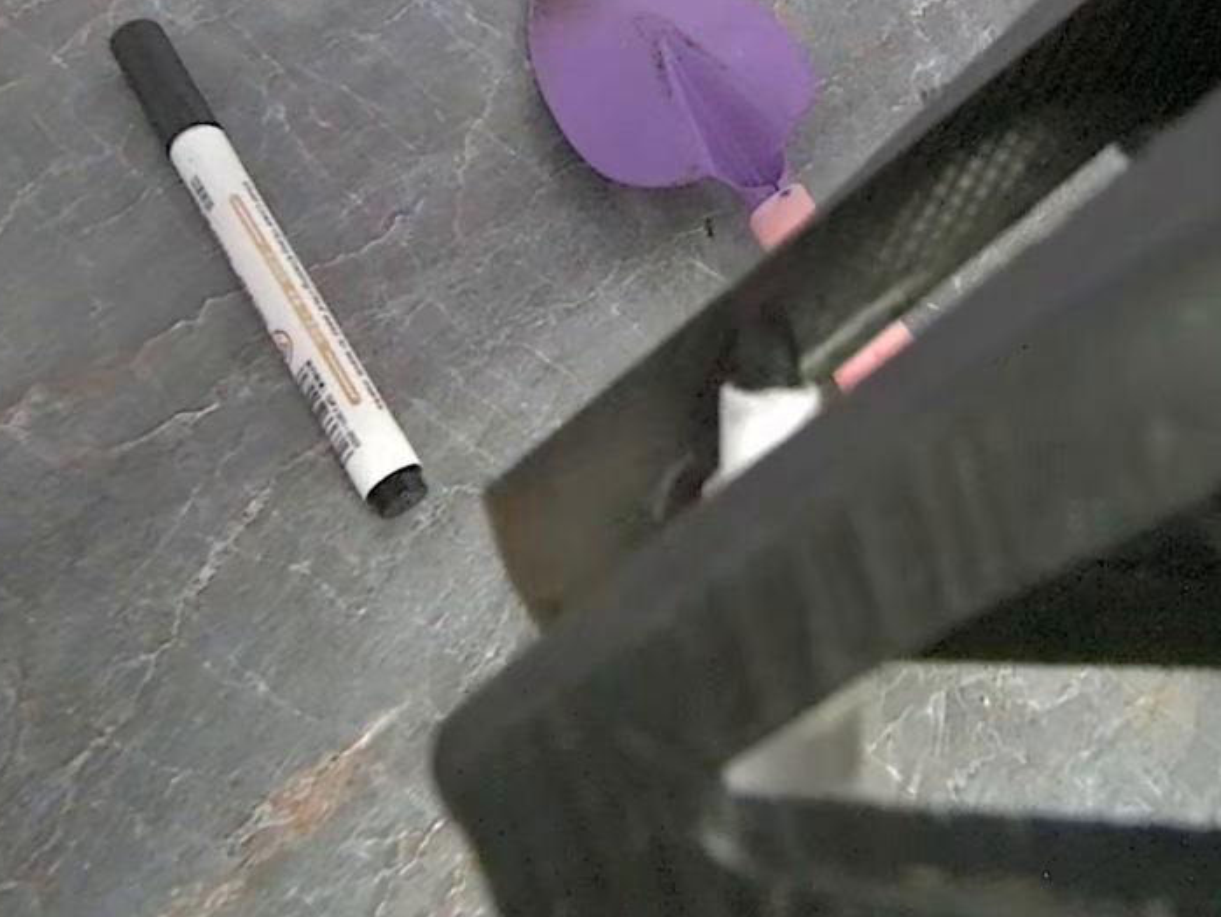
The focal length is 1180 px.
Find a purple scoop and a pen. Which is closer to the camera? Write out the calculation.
Purple scoop: pixel (667, 63), depth ≈ 32.0 cm
Pen: pixel (317, 354), depth ≈ 27.0 cm
Depths: 27.0 < 32.0
Answer: pen
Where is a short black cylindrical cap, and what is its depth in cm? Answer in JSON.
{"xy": [142, 48], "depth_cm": 29.8}
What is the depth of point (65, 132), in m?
0.293
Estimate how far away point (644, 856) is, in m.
0.064
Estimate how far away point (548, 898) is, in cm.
6.6
